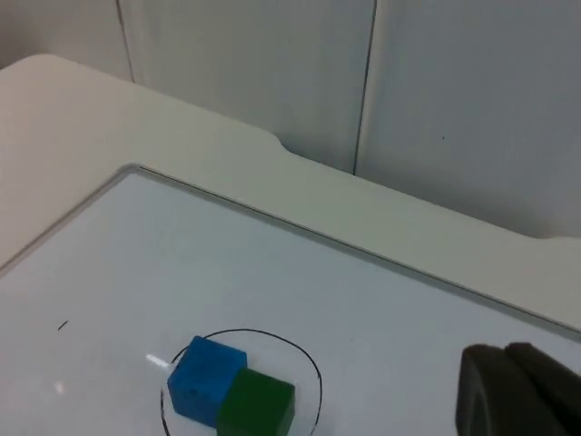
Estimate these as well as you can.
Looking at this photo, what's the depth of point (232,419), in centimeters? 42.7 cm, roughly.
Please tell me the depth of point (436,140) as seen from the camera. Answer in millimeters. Around 677 mm.
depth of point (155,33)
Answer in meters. The depth is 0.805 m.
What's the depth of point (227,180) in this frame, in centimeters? About 72.4 cm.
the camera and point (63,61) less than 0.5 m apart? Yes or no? No
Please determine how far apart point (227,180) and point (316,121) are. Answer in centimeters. I get 14.9 cm.
